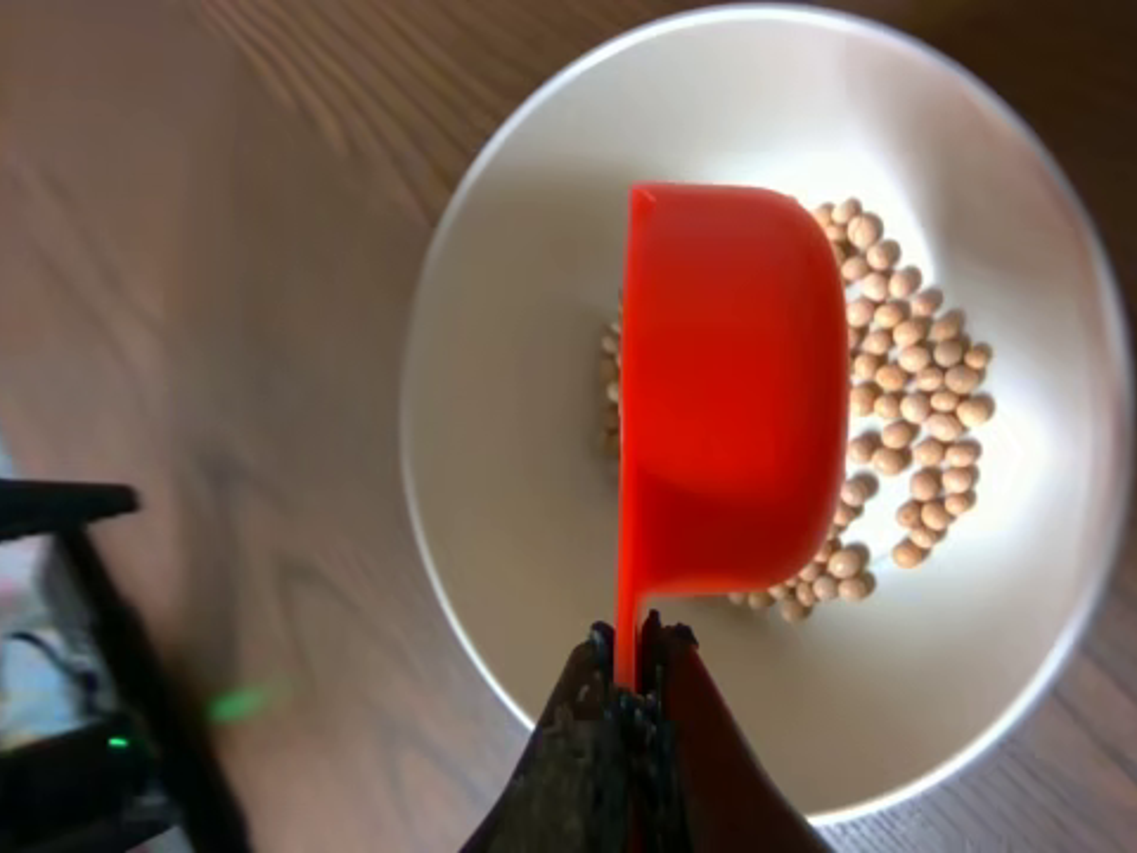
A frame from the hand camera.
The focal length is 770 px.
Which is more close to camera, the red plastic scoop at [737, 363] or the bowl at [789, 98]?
The red plastic scoop.

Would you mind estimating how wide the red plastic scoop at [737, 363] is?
2.8 centimetres.

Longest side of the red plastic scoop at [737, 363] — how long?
5.3 centimetres.

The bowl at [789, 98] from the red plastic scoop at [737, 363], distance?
9.1 centimetres.

